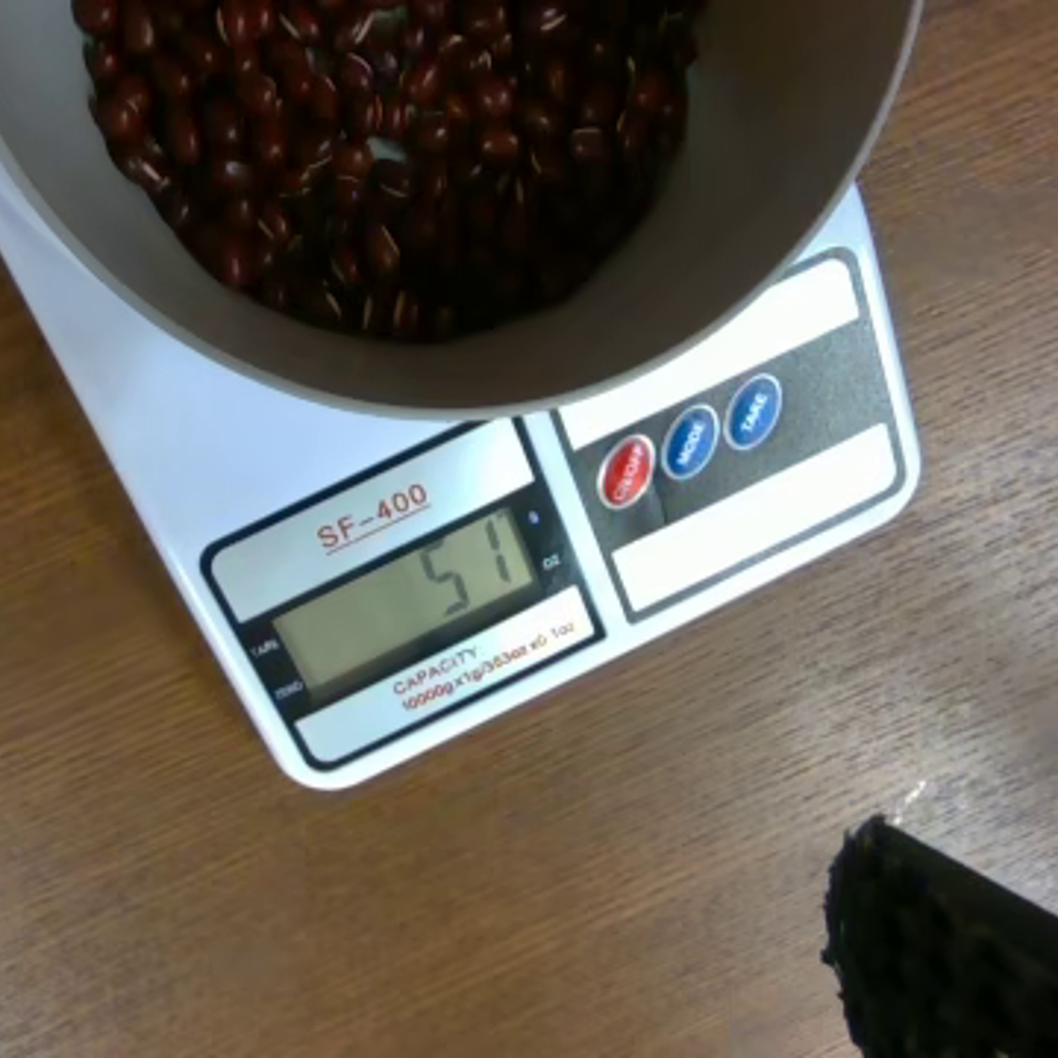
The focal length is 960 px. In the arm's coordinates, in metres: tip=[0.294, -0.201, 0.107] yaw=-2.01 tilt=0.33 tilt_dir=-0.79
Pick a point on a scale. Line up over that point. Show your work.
Scale: pixel (421, 562)
Going straight down, the gripper lands at: (338, 628)
Gap right in the image ≈ 0.017 m
Gap up in the image ≈ 0.013 m
Image right, in the arm's axes = (cos(yaw), sin(yaw)) = (cos(-2.01), sin(-2.01)) = (-0.425, -0.905)
Image up, in the arm's axes = (-sin(yaw), cos(yaw)) = (0.905, -0.425)
Move = gap right × image right + gap up × image up = 0.017 × (-0.425, -0.905) + 0.013 × (0.905, -0.425) = (0.005, -0.021) m
New position = tip + move = (0.294, -0.201) + (0.005, -0.021) = (0.299, -0.222) m
Distance to move = √(0.005² + (-0.021)²) = 0.022 m
Already lined up (within 0.02 m)? 0.022 ≥ 0.02, so no
